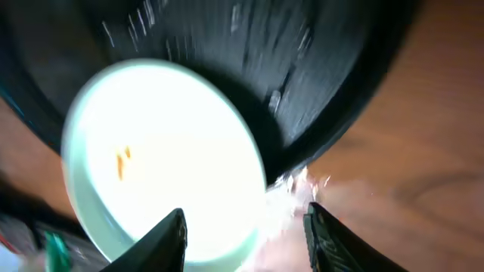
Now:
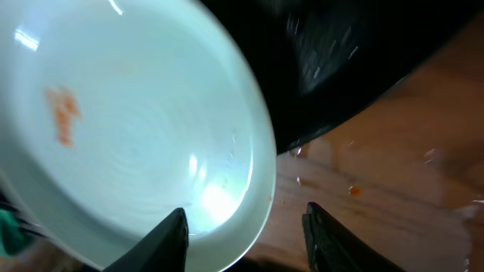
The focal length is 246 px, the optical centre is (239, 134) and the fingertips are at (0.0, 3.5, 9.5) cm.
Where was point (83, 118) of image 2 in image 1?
[133, 160]
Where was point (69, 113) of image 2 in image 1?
[125, 158]
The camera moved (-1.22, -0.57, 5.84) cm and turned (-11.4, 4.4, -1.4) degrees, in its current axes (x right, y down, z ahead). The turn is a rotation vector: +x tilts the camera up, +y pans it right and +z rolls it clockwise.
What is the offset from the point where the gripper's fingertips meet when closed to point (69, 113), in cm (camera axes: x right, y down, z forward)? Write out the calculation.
In image 1: (125, 158)
Lens distortion: small
With the camera's turn undone = (125, 158) rotated by (11.4, -4.4, 1.4) degrees = (101, 106)
Parallax in x = 101 - 69 = 32 px
Pixels from centre = 101 - 239 = -138 px
Depth = (focal length * move right - pixels from centre * move ahead) / parallax = (246 * (-1.22) - (-138) * 5.84) / 32 = (-300.12 - (-805.92)) / 32 = 505.8 / 32 = 15.8 cm
Right of the camera ≈ -11.1 cm
Down from the camera ≈ -1.4 cm
From the fingertips = (right, down, depth) - fingertips = (-11.1, -1.4, 15.8) - (0.0, 3.5, 9.5) = (-11.1, -4.9, 6.3) cm
Between the fingers? no
